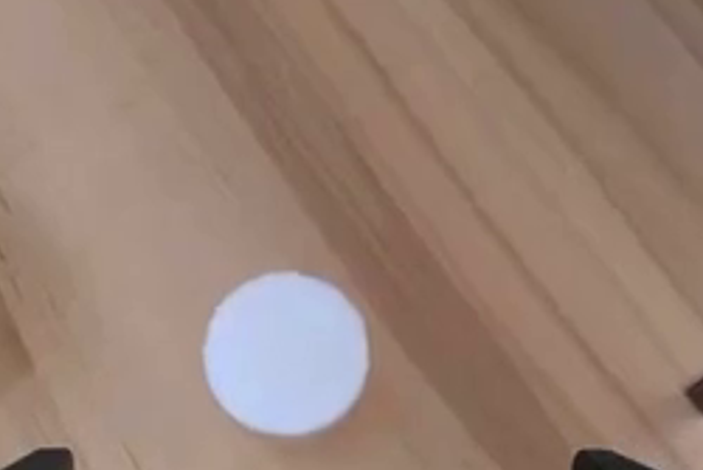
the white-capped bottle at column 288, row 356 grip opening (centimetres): 4
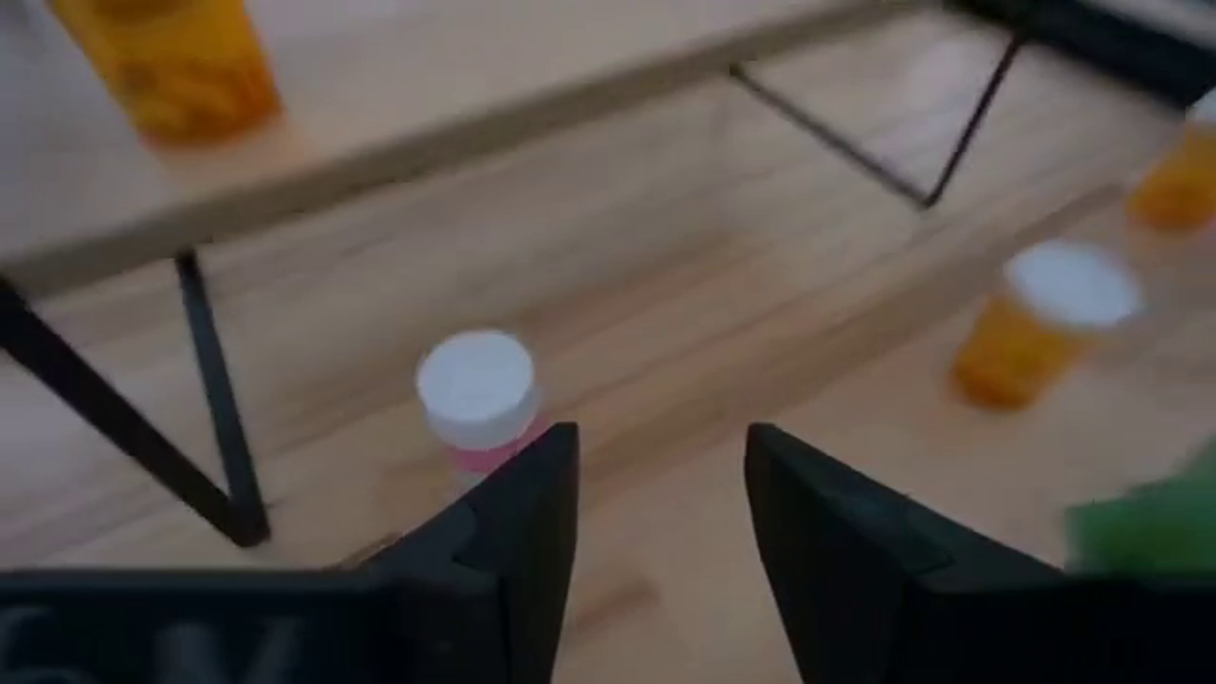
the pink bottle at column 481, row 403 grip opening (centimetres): 4
